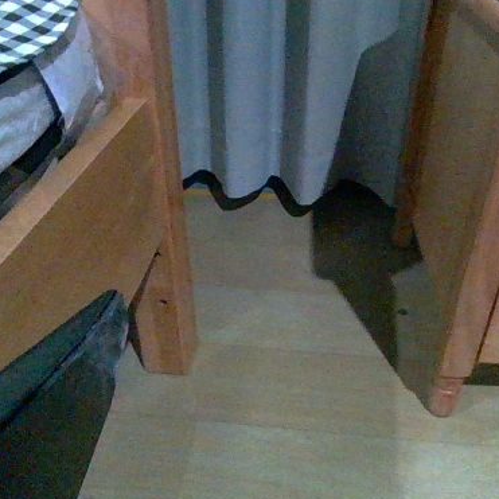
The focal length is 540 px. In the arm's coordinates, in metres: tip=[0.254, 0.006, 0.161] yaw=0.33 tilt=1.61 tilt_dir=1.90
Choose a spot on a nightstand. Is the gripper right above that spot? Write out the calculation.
Nightstand: at (492, 179)
Where the gripper would land: below the picture
Gap right in the picture ≈ 0.170 m
Gap up in the picture ≈ 0.335 m
Picture right, in the arm's axes = (cos(yaw), sin(yaw)) = (cos(0.33), sin(0.33)) = (0.946, 0.324)
Picture up, in the arm's axes = (-sin(yaw), cos(yaw)) = (-0.324, 0.946)
Move = gap right × picture right + gap up × picture up = 0.170 × (0.946, 0.324) + 0.335 × (-0.324, 0.946) = (0.052, 0.372) m
Target = tip + move = (0.254, 0.006) + (0.052, 0.372) = (0.306, 0.378) m
Length of the move = √(0.052² + 0.372²) = 0.376 m
Lined up (within 0.02 m)? 0.376 ≥ 0.02, so no
